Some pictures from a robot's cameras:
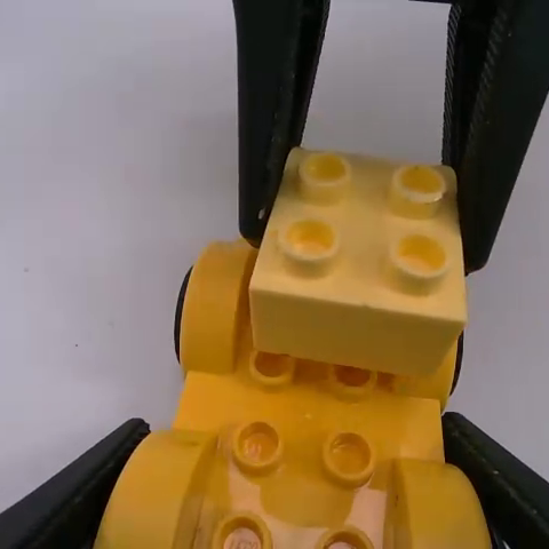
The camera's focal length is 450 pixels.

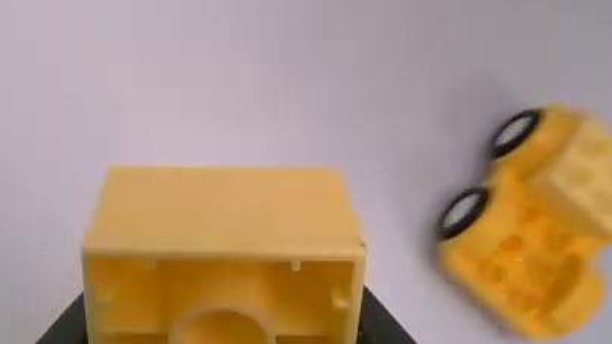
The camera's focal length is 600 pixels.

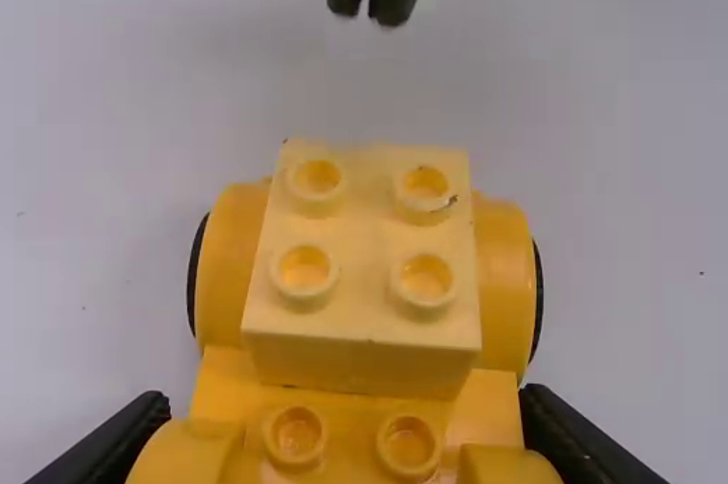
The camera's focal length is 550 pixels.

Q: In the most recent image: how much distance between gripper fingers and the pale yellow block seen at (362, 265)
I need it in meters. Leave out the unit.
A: 0.035
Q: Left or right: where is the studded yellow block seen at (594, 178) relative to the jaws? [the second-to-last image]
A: right
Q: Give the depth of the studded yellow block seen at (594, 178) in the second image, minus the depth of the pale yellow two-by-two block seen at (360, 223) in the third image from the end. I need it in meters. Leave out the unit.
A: 0.158
